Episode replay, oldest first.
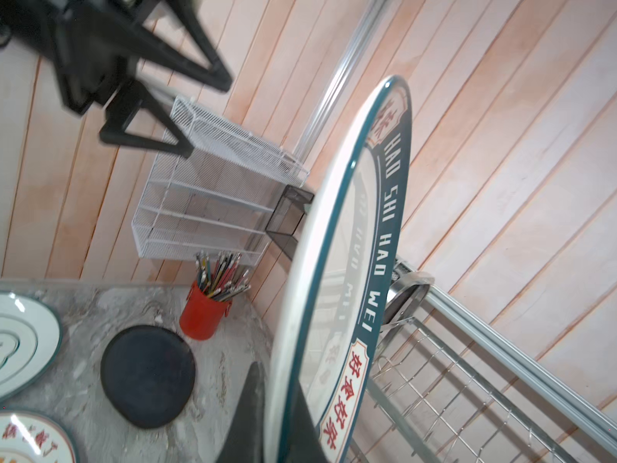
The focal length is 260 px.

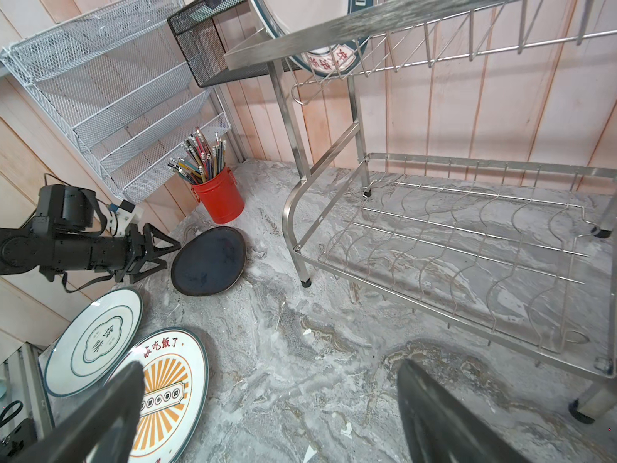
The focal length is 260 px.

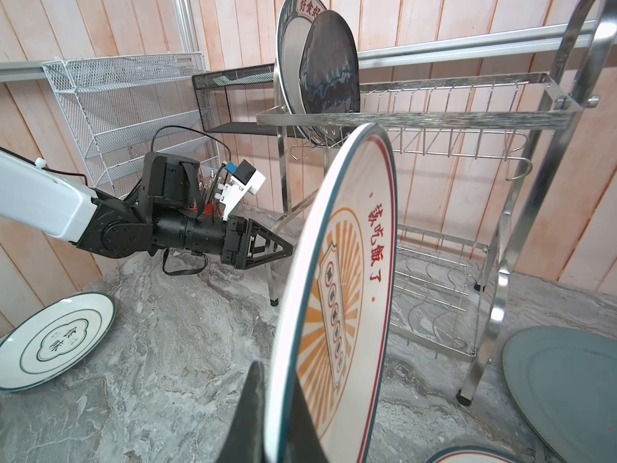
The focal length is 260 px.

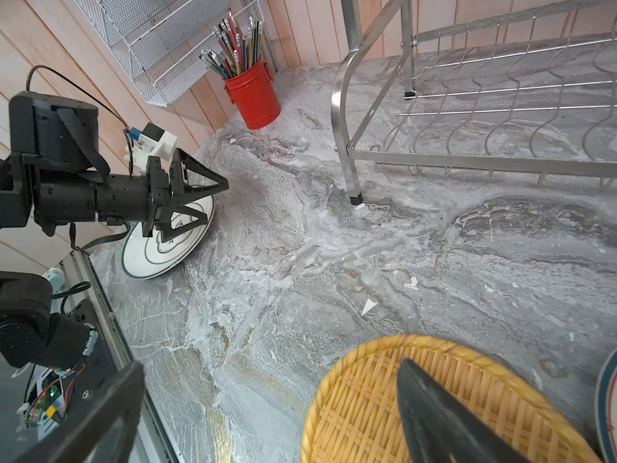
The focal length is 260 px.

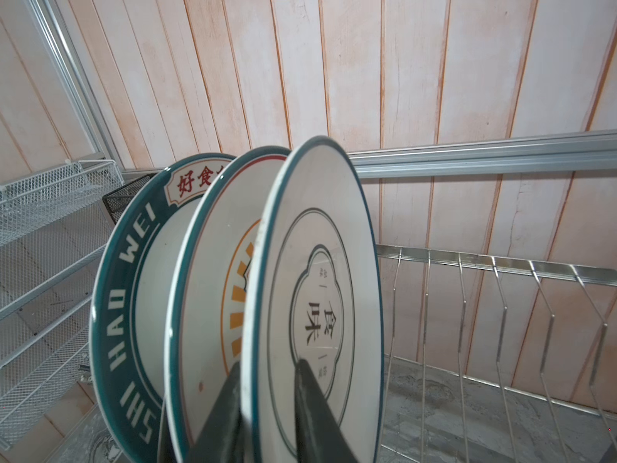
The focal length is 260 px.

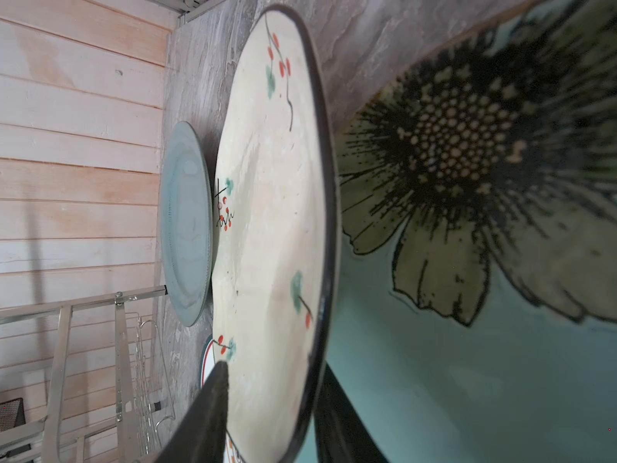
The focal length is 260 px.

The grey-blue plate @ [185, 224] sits 31.5 centimeters from the camera.
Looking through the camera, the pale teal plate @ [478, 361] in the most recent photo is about 8.7 centimeters away.
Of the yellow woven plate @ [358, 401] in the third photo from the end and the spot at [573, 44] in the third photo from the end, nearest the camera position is the yellow woven plate @ [358, 401] in the third photo from the end.
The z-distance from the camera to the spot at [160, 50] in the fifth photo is 40.9 centimeters.
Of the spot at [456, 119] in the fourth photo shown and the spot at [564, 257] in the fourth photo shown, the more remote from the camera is the spot at [456, 119] in the fourth photo shown.
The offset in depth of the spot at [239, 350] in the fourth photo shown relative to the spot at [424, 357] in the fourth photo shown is 6.4 centimeters.
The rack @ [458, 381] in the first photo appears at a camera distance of 53.2 centimeters.
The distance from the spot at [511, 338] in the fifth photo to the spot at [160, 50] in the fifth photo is 73.3 centimeters.
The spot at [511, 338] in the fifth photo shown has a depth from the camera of 47.3 centimeters.
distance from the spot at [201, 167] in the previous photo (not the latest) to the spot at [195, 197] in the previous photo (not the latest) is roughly 1.9 centimeters
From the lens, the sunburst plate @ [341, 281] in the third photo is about 13.7 centimeters away.
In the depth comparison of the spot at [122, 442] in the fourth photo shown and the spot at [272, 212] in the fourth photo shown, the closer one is the spot at [122, 442] in the fourth photo shown.
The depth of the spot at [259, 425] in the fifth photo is 6.4 centimeters.
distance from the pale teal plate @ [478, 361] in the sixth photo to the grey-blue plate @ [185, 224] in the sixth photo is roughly 31.3 centimeters
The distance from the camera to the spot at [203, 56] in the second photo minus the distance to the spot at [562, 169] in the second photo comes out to 11.8 centimeters.
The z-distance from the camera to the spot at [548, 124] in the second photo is 44.0 centimeters.
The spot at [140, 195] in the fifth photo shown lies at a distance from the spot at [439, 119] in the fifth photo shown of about 36.8 centimeters.
